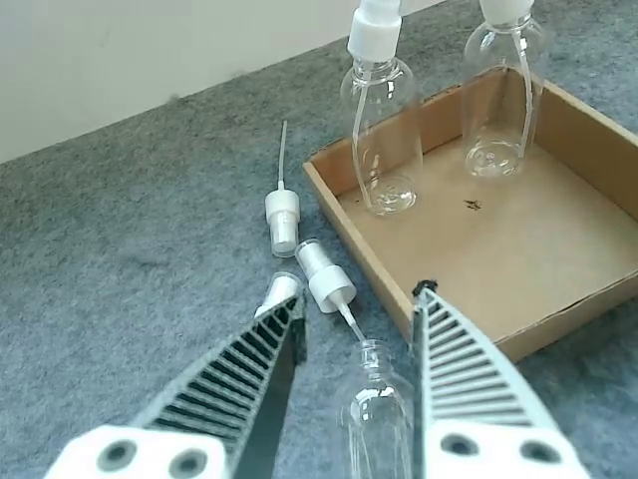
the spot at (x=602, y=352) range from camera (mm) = 213
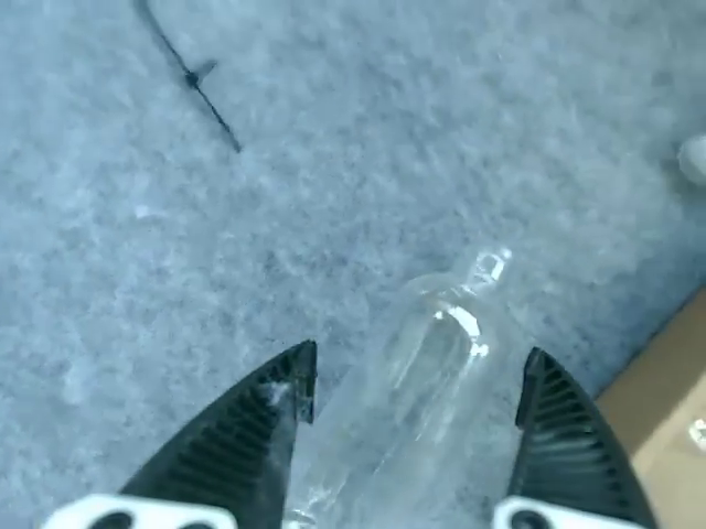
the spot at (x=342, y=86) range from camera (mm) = 186
